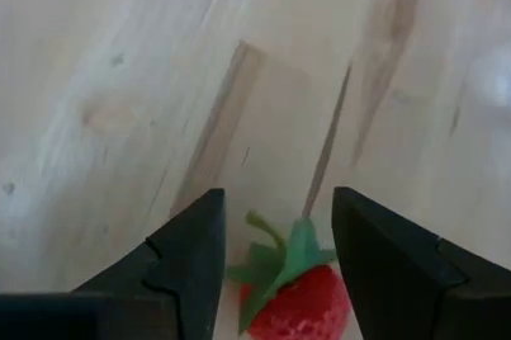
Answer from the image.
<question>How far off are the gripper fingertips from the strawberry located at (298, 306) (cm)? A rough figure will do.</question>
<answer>3 cm</answer>
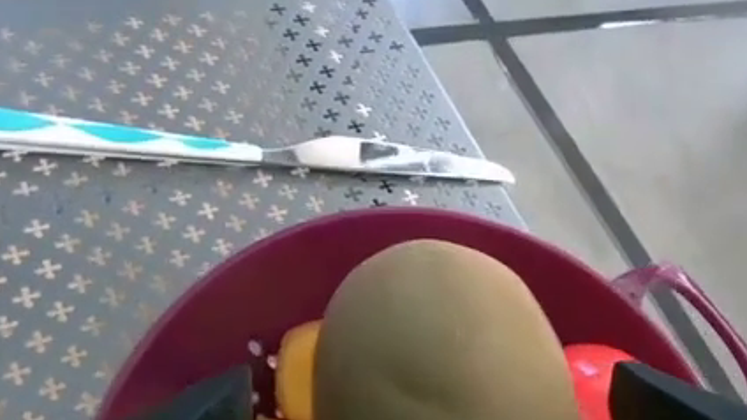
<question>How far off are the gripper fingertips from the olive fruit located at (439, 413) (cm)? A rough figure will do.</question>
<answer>2 cm</answer>
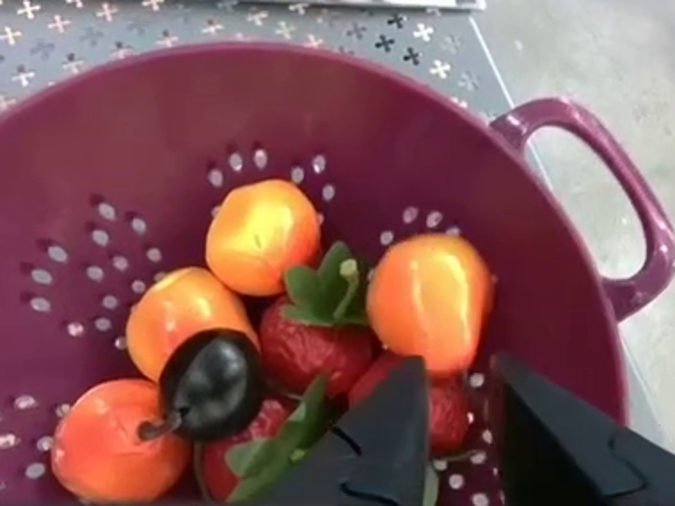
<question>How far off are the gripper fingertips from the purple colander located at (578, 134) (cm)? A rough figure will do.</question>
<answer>6 cm</answer>
